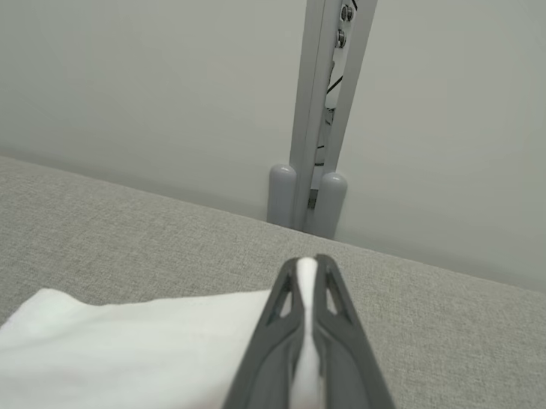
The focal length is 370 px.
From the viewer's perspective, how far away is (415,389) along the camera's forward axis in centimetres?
20.6

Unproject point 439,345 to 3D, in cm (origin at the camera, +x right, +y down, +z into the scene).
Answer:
(10.7, 9.2, 23.3)

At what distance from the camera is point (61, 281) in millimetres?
225

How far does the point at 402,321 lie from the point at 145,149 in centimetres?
42.9

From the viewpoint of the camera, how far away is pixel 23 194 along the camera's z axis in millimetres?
285

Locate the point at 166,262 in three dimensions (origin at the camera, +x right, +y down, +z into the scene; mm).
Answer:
(-69, 38, 250)

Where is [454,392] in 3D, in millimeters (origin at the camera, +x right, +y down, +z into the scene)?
(106, 110, 208)

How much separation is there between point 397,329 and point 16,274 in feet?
0.767

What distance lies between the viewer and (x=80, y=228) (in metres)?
0.264

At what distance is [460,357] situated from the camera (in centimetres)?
22.9

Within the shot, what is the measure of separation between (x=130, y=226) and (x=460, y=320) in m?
0.244

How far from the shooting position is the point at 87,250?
0.813ft

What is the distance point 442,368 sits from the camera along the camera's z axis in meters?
0.220

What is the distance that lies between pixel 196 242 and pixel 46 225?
10.0 centimetres

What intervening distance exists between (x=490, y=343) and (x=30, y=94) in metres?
0.610

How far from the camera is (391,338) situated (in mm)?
231

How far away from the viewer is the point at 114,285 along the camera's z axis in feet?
0.750

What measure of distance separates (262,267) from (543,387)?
19.7 centimetres
